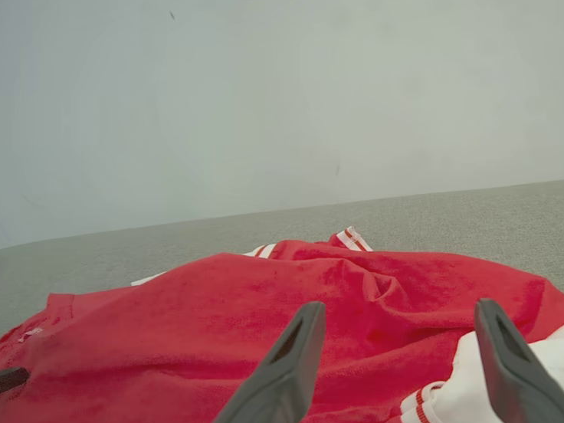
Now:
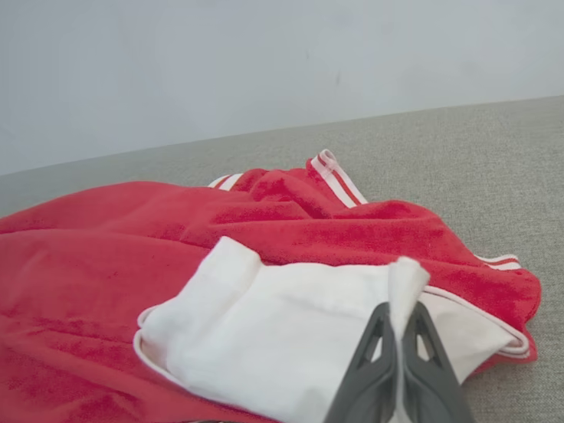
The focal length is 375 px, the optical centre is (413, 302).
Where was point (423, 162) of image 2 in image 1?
[412, 236]
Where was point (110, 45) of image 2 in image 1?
[143, 137]
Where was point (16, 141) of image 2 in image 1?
[41, 212]
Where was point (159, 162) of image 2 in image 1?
[193, 234]
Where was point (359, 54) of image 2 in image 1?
[356, 150]
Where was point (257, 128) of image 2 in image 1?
[265, 206]
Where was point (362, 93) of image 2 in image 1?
[357, 180]
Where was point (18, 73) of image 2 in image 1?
[54, 155]
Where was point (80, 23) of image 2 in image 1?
[118, 118]
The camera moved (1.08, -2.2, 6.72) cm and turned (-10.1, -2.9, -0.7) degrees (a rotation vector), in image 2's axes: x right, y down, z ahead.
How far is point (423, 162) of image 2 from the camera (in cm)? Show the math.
Match in image 1: (412, 236)
Lens distortion: small
With the camera's turn undone = (412, 236) rotated by (10.1, 2.9, 0.7) degrees = (433, 165)
Parallax in x = 433 - 423 = 10 px
Pixels from centre = 433 - 413 = 20 px
Depth = (focal length * move right - pixels from centre * move ahead) / parallax = (375 * 1.08 - 20 * 6.72) / 10 = (405 - 134.4) / 10 = 270.6 / 10 = 27.1 cm
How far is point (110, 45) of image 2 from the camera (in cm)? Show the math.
Match in image 1: (143, 137)
Lens distortion: too large to triangulate
Depth by eye: about 48.7 cm
